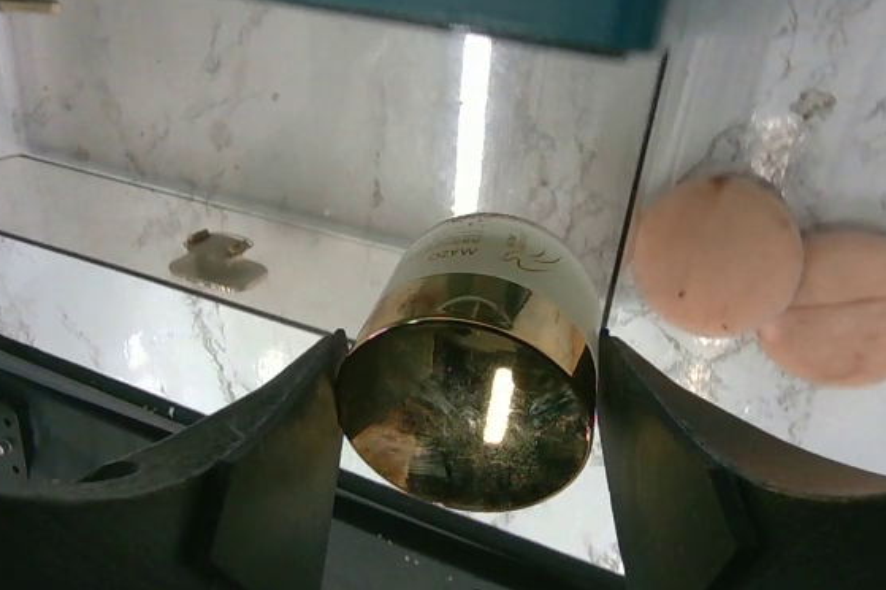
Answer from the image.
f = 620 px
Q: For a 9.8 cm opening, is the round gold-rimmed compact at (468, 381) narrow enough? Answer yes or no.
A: Yes.
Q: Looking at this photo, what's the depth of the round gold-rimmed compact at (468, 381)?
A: Around 12.3 cm.
